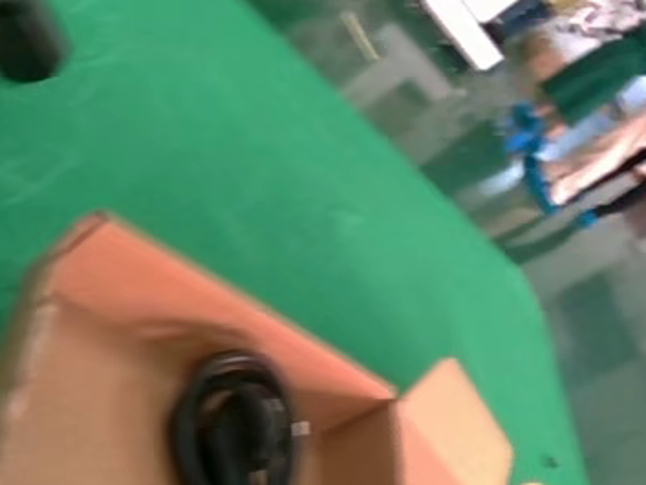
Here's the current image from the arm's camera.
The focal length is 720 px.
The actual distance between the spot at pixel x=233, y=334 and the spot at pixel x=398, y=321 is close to 21.2 cm.
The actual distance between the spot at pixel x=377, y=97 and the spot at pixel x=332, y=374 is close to 282.1 cm.
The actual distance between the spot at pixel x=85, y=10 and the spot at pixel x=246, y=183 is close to 13.0 cm.
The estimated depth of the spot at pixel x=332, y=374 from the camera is 34.2 cm.
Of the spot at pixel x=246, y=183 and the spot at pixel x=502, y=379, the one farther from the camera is the spot at pixel x=502, y=379.
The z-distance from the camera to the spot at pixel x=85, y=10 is 41.7 cm.
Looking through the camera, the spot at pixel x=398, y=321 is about 50.9 cm away.
